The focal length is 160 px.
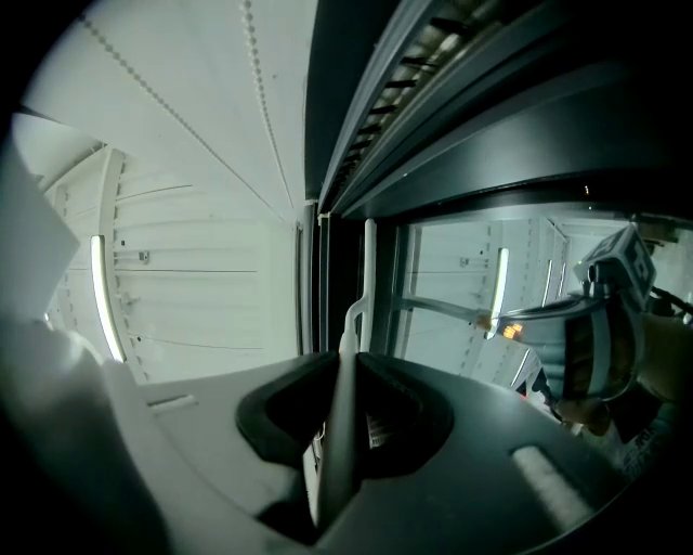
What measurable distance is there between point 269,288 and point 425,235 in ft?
5.255

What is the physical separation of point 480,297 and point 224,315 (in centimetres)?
309.9

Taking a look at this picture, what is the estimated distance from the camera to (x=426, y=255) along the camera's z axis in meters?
1.639

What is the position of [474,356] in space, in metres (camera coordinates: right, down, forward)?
(2.080, 1.376, 2.173)

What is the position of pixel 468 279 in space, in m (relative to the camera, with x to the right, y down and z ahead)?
(1.527, 0.074, 1.849)

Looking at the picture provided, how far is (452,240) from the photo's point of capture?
1.696 meters

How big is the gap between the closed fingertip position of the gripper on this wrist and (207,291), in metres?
1.711

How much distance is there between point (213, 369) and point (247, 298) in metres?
0.976

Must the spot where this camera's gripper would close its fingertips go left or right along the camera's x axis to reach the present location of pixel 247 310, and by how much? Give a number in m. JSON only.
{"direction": "left", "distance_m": 0.925}

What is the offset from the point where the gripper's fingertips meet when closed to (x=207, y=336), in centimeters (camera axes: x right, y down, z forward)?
(-140.6, 57.4, 116.3)

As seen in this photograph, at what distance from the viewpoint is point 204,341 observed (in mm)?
1265

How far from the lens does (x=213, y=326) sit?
50.35 inches

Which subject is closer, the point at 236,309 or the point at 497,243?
the point at 236,309

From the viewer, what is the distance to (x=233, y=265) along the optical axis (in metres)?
1.256

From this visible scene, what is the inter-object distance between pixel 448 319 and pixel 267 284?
2.070m

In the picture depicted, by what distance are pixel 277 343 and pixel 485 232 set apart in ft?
9.334

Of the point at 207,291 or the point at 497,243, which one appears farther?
the point at 497,243

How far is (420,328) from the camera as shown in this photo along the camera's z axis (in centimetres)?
173.8

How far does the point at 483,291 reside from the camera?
77.38 inches

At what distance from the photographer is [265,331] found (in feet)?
4.593

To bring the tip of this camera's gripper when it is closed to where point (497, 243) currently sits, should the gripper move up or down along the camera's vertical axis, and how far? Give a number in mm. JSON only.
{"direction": "up", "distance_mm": 495}

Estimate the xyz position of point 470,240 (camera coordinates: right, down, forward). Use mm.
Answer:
(1513, -417, 1769)

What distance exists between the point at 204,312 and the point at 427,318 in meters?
2.322

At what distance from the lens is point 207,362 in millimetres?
1294
